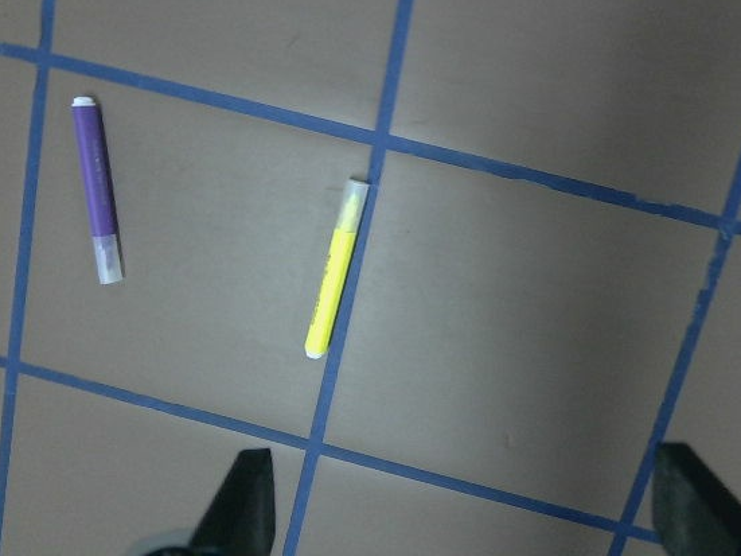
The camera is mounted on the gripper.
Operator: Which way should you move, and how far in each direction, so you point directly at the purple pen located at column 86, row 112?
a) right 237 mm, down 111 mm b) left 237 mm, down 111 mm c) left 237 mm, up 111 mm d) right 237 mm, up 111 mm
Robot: c)
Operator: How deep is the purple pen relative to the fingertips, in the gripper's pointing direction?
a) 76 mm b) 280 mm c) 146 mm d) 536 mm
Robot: b)
